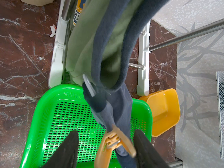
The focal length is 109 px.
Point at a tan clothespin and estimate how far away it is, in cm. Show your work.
Pixel: (112, 145)
Opposite edges: (96, 156), (129, 139)
Size in pixels = √((129 - 96)² + (156 - 139)²) = 37 px
Real size ≈ 3.4 cm
Depth = focal length · real size / size in pixels = 109 · 3.4 / 37 = 10.0 cm
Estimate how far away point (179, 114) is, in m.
0.547
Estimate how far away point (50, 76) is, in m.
0.298
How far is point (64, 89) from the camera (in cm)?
26.7
